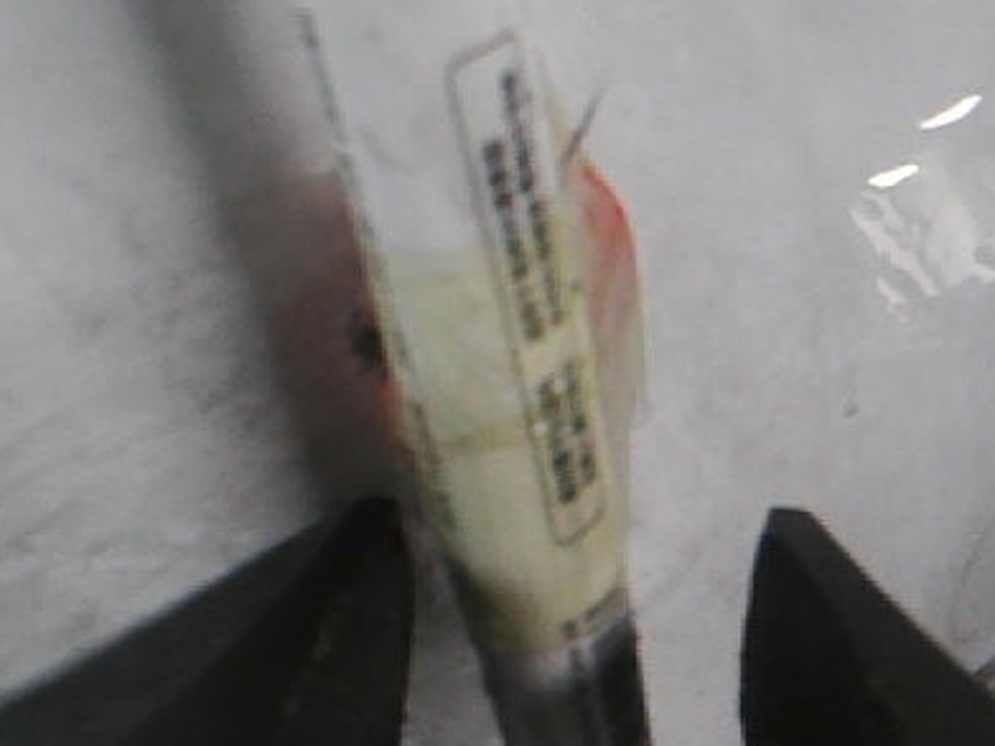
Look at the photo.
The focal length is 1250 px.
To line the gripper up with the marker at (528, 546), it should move 0.3 cm left and 2.0 cm up.
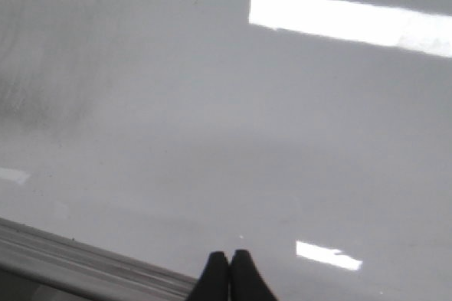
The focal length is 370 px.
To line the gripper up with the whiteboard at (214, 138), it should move 0.7 cm left and 2.9 cm up.
